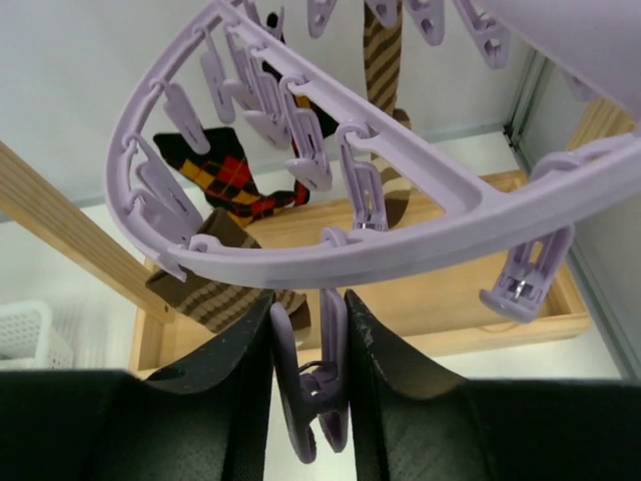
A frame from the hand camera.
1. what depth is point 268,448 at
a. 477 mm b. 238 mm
a
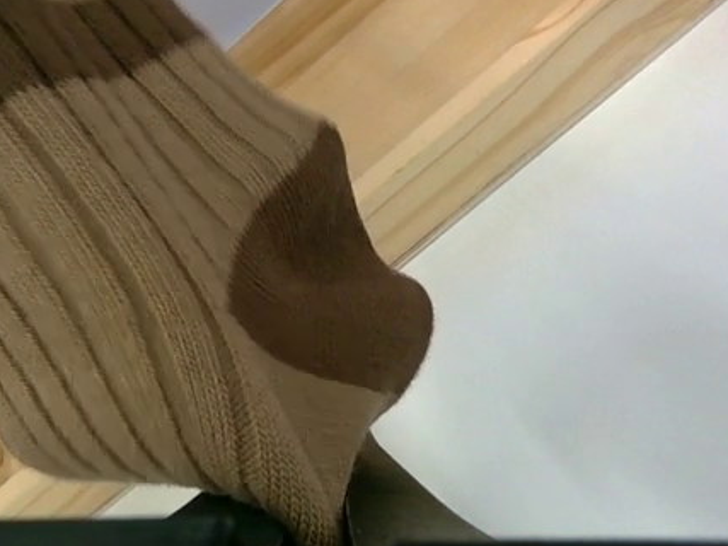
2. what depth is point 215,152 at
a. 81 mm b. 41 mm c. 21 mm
a
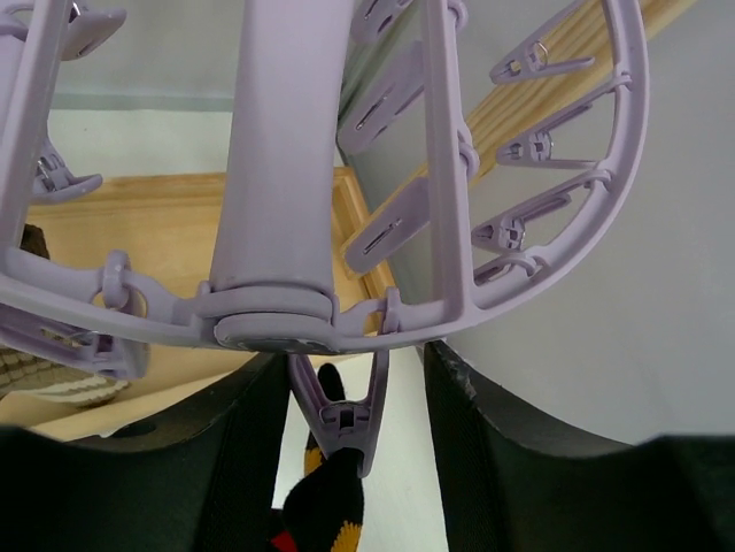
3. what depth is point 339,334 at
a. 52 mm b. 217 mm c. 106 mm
c
